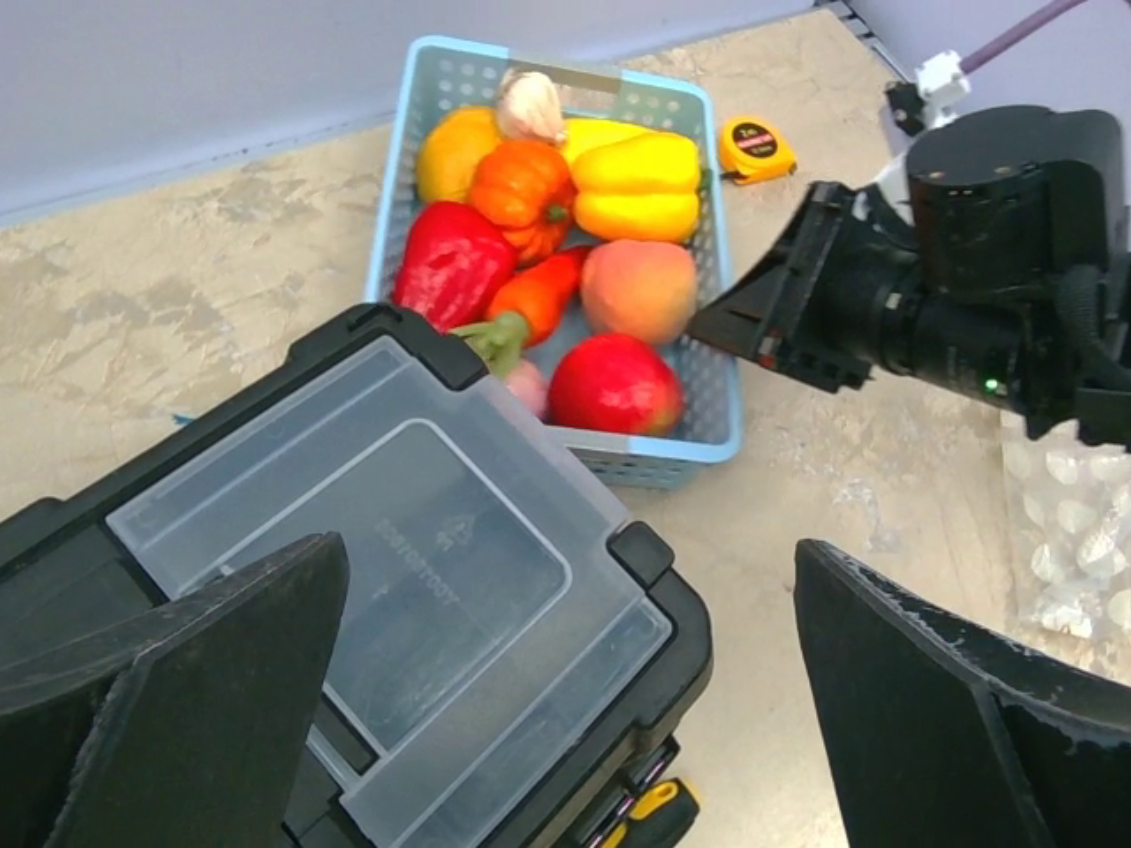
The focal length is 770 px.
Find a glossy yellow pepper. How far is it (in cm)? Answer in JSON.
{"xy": [635, 175], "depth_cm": 48.7}
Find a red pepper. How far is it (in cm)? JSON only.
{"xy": [456, 269], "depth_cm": 44.8}
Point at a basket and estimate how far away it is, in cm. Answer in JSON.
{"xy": [453, 71], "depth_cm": 51.4}
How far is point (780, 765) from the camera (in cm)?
43.4
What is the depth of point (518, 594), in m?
0.235
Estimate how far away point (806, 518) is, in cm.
50.7
